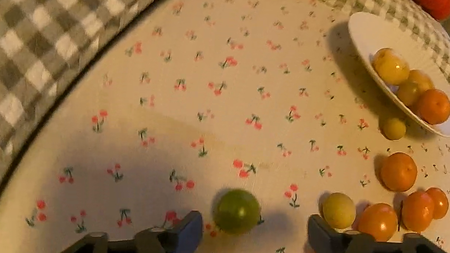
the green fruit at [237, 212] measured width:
1.1 in
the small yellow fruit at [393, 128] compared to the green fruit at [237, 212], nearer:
the green fruit
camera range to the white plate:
13.3 in
